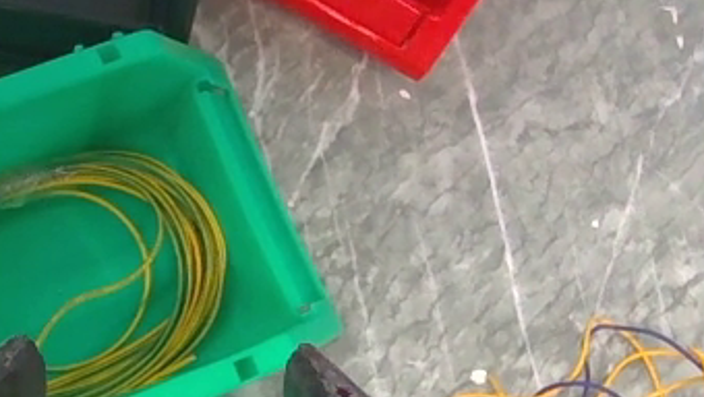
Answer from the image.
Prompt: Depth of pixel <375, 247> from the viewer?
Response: About 39.6 centimeters from the camera.

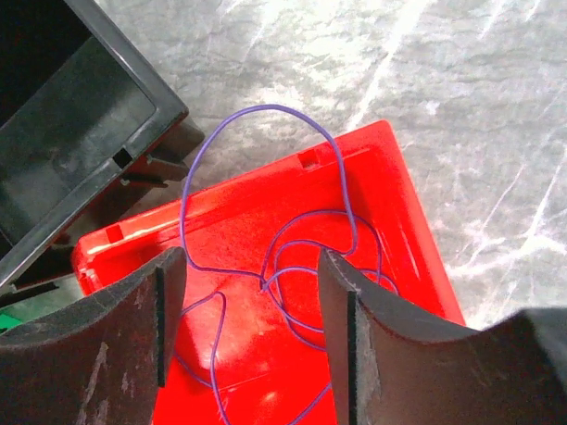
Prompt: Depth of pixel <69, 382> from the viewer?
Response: About 6.0 centimeters from the camera.

